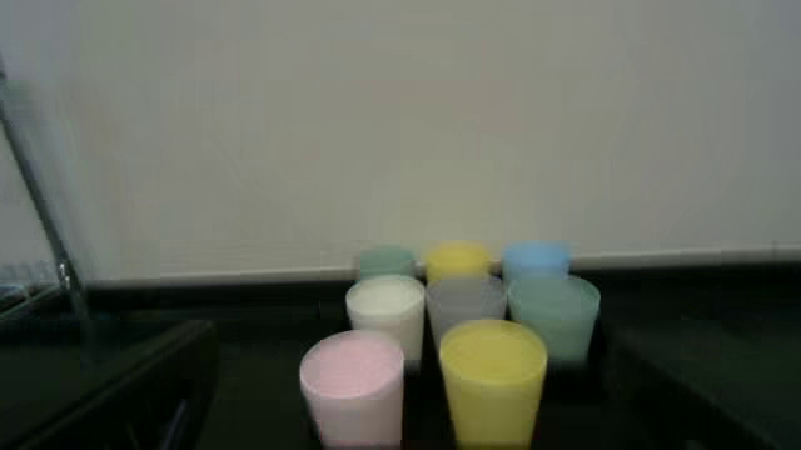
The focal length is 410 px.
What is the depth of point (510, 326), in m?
0.354
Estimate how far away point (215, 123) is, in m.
0.553
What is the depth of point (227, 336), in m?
0.551
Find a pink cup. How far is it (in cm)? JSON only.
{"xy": [352, 366], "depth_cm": 33.9}
